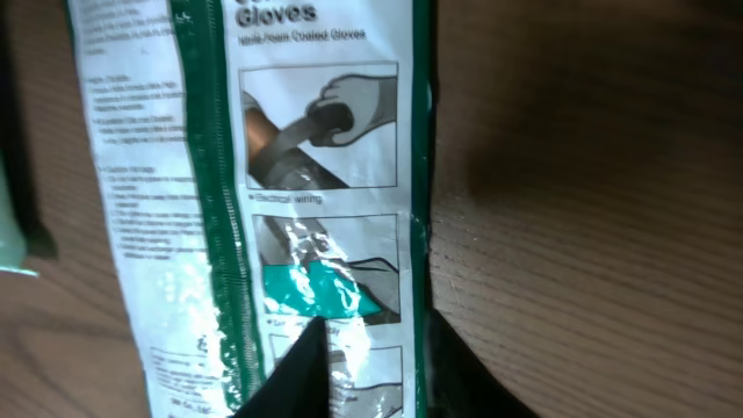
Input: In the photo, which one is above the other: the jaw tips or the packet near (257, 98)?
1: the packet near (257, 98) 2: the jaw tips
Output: 1: the packet near (257, 98)
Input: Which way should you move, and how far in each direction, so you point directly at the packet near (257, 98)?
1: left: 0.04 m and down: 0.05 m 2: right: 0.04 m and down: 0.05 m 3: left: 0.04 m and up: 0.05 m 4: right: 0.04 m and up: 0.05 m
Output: 3: left: 0.04 m and up: 0.05 m
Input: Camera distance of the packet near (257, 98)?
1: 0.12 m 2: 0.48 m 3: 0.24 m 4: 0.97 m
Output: 1: 0.12 m
